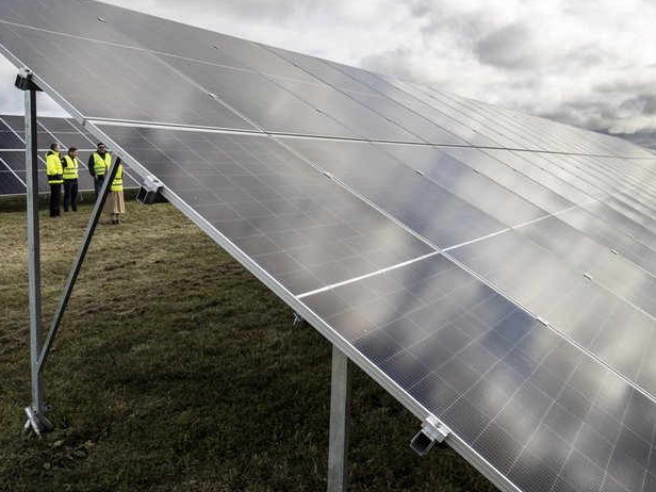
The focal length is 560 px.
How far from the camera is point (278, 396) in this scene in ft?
19.5

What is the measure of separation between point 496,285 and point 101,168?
1498 centimetres

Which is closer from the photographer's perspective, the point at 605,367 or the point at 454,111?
the point at 605,367

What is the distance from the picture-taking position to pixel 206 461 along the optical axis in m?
4.63

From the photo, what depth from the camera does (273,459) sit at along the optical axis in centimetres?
479

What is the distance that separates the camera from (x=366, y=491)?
459 cm

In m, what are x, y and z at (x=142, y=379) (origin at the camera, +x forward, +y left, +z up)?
(5.95, 2.08, -1.49)

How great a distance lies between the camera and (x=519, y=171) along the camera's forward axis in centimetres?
898

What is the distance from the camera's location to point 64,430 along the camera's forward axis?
4.79 meters

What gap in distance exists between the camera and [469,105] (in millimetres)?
17140

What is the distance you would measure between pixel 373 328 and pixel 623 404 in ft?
4.87

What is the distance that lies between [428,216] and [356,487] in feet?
7.32

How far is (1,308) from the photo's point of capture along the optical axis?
7771 millimetres

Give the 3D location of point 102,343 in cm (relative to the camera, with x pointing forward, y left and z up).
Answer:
(681, 292, -126)

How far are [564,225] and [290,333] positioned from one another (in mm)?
3580

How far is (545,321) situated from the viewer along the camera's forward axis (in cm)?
373

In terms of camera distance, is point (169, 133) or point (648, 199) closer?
point (169, 133)

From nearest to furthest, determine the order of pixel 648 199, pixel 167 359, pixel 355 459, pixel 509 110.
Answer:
1. pixel 355 459
2. pixel 167 359
3. pixel 648 199
4. pixel 509 110

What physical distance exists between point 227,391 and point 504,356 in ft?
11.8

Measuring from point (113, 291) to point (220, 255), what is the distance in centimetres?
354

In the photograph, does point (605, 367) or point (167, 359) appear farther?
point (167, 359)

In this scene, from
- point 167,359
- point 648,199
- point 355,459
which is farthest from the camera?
point 648,199

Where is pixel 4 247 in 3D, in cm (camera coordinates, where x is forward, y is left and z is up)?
(1161, 738, -5)
